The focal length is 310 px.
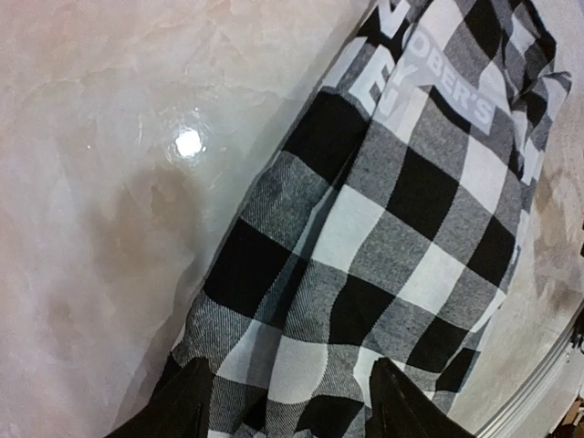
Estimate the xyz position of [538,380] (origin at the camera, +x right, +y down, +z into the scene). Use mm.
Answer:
(413, 275, 348)

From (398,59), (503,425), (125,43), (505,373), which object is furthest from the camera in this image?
(503,425)

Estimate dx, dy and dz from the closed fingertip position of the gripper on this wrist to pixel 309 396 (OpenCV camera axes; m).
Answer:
(0.010, 0.040, 0.046)

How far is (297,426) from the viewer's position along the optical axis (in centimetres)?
14.8

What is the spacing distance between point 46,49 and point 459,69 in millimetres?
233

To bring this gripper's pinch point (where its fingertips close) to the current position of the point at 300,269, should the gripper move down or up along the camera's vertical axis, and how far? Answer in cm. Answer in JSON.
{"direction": "up", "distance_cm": 2.6}

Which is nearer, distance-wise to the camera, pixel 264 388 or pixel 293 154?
pixel 293 154

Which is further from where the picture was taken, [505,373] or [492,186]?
[505,373]

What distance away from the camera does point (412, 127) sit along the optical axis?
0.482ft

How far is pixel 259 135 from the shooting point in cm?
14.9

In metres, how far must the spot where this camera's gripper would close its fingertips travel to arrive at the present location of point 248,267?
0.055

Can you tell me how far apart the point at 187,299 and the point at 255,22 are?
0.146m

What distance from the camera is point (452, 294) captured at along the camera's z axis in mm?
168

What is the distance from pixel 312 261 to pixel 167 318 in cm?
7.8

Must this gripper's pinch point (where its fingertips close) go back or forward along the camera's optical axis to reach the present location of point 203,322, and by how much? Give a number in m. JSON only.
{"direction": "forward", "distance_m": 0.038}

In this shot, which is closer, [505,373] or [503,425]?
[505,373]

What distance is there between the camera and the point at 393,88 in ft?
0.471

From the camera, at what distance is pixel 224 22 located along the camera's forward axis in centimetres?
13.5

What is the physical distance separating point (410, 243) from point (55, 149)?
7.09 inches

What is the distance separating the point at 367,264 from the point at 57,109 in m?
0.169

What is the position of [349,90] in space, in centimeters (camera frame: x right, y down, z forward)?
(2.8, -5.8, 13.6)

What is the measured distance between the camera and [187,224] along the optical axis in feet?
0.464

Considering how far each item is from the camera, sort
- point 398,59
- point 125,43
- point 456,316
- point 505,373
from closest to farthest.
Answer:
point 125,43 → point 398,59 → point 456,316 → point 505,373

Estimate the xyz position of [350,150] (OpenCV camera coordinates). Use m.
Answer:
(0.028, -0.030, 0.140)

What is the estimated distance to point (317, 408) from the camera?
0.149m

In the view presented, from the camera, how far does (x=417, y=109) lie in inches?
5.80

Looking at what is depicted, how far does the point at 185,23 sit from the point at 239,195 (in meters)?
0.092
